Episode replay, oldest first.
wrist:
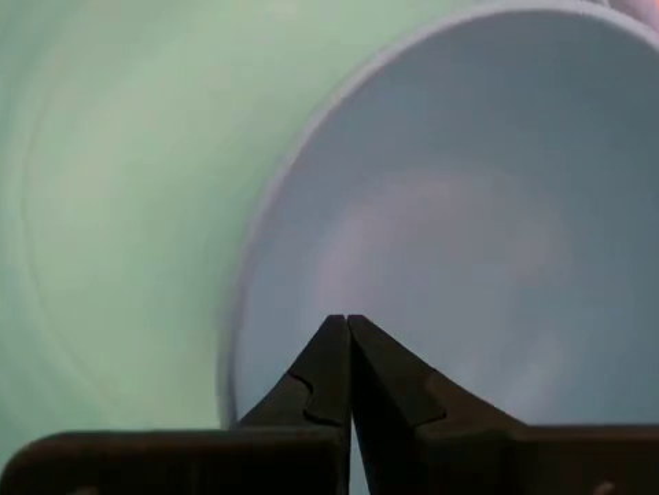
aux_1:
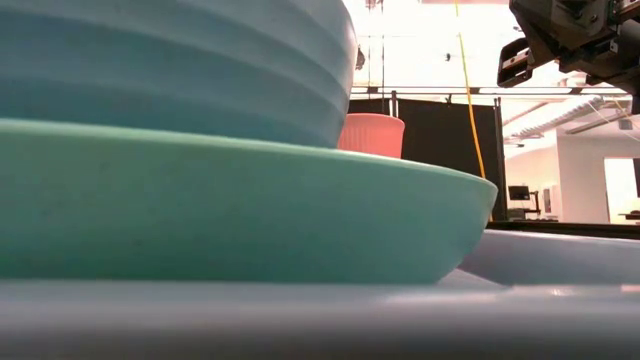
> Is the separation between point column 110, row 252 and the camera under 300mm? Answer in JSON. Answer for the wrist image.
{"value": true}
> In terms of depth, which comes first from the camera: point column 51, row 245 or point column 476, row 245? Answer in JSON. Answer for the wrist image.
{"value": "point column 51, row 245"}
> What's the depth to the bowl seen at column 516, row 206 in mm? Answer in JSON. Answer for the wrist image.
{"value_mm": 167}
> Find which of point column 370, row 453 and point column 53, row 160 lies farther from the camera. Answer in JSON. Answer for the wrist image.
{"value": "point column 53, row 160"}
